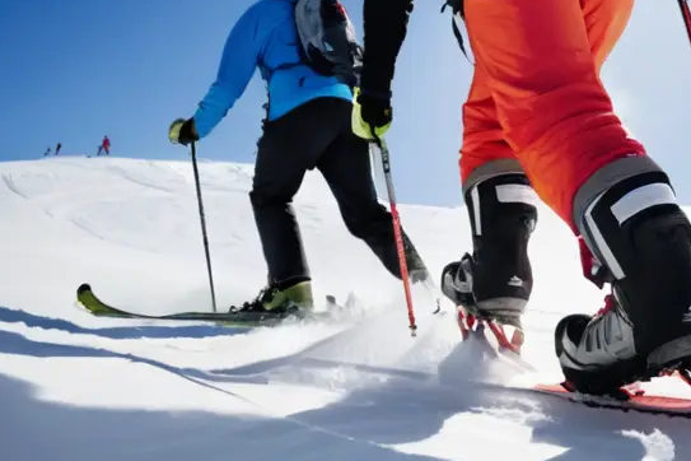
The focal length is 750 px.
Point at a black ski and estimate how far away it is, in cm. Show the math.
Pixel: (192, 316)
Edge pixels: (78, 301), (327, 316)
Span in pixels = sqrt((327 - 78)^2 + (316 - 301)^2) = 249 px
Physical span: about 113.8 cm
Depth = focal length * physical span / span in pixels = 750 * 113.8 / 249 = 342.8 cm
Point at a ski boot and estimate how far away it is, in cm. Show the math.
Pixel: (638, 282)
Edge pixels: (635, 157), (638, 378)
Span in pixels = sqrt((638 - 635)^2 + (378 - 157)^2) = 221 px
Physical span: about 40.0 cm
Depth = focal length * physical span / span in pixels = 750 * 40.0 / 221 = 135.7 cm
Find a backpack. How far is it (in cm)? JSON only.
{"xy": [327, 38], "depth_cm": 343.4}
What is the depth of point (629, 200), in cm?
135.7
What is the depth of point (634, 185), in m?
1.368
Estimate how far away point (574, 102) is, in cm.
147.4
